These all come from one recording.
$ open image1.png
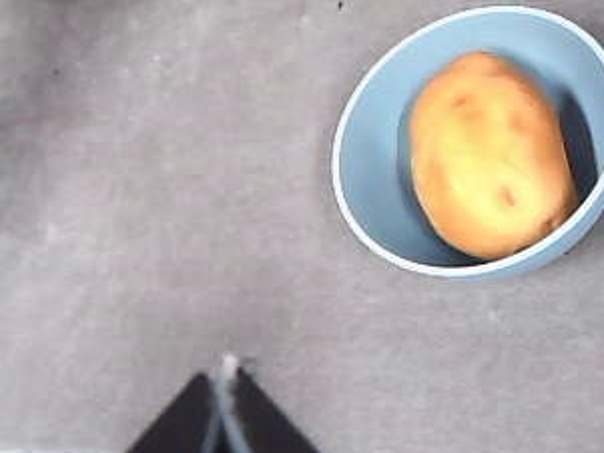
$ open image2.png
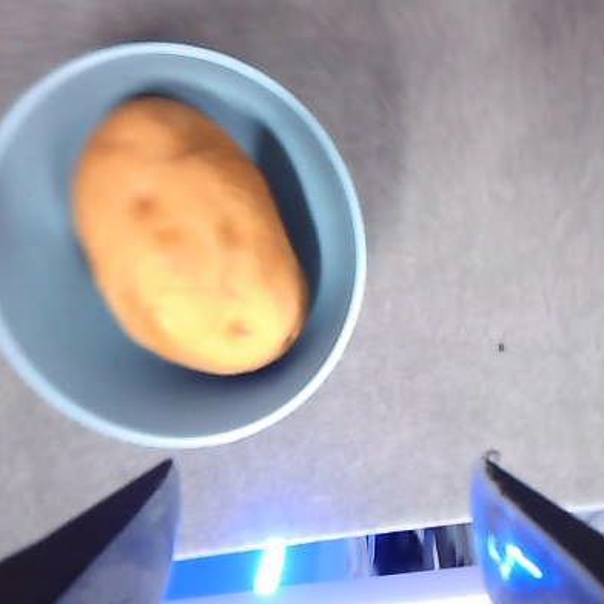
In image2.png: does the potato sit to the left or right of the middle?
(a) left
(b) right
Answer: a
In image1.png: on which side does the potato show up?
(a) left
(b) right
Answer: b
